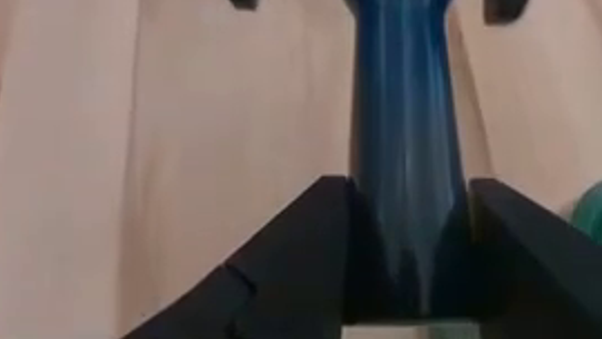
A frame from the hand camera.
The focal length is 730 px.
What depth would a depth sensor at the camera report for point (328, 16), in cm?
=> 30.3 centimeters.
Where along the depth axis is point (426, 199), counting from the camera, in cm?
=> 9.8 centimeters.
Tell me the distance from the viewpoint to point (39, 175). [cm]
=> 25.4 centimeters.
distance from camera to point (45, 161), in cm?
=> 25.7 centimeters.
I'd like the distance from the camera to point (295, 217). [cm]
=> 9.1 centimeters.
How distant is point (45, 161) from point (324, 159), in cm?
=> 9.8 centimeters.
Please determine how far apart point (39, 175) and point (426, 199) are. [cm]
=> 18.8 centimeters.
